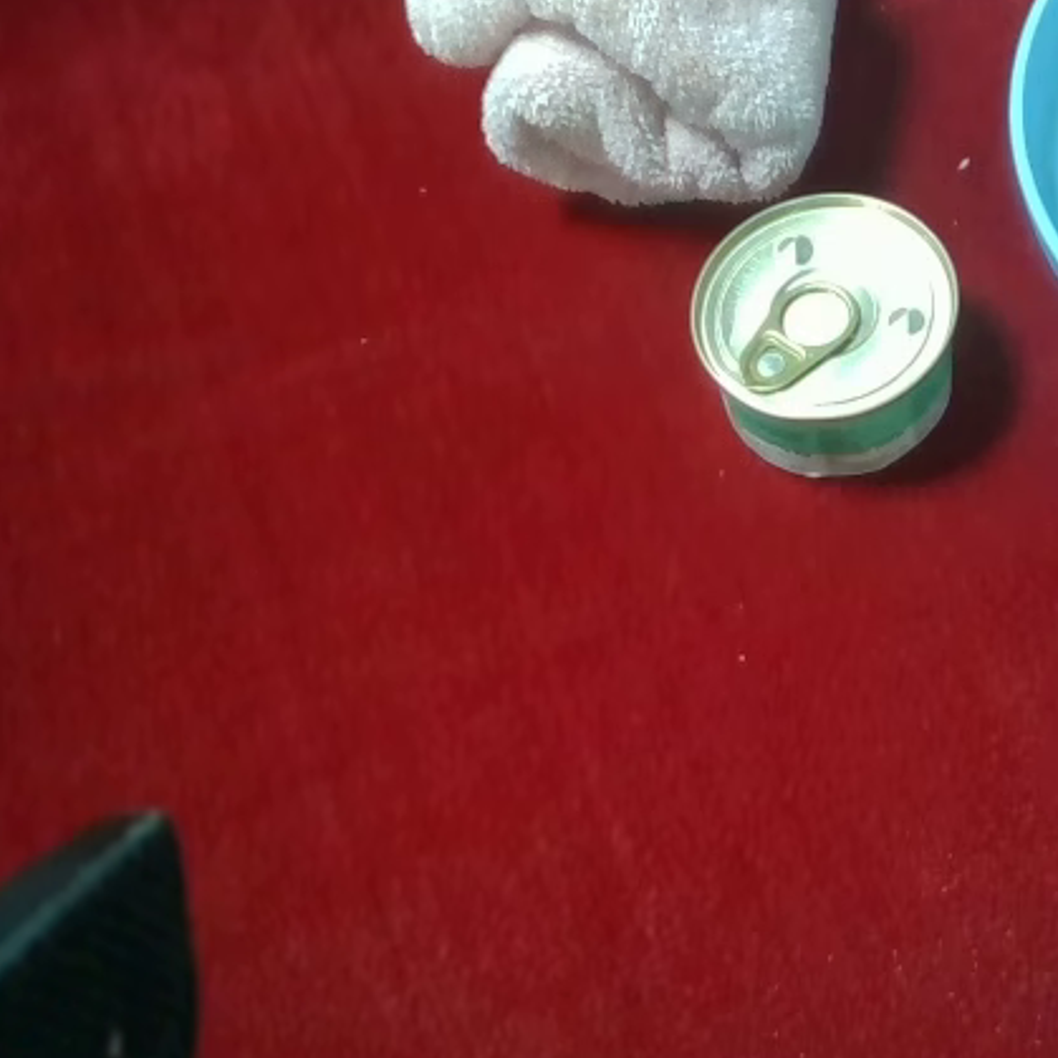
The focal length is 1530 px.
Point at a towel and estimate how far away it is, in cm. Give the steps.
Pixel: (660, 49)
Edge pixels: (453, 63), (826, 63)
Apparent size = 826 − 453 = 373 px
Physical size ≈ 10.1 cm
Depth = focal length × physical size ÷ apparent size = 1530 × 10.1 ÷ 373 = 41.4 cm
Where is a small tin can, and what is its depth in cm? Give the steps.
Pixel: (829, 301)
Edge pixels: (825, 195), (825, 475)
Apparent size = 475 − 195 = 280 px
Physical size ≈ 7.2 cm
Depth = focal length × physical size ÷ apparent size = 1530 × 7.2 ÷ 280 = 39.3 cm
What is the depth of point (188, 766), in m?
0.41
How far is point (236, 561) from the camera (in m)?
0.43
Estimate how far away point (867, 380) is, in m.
0.38
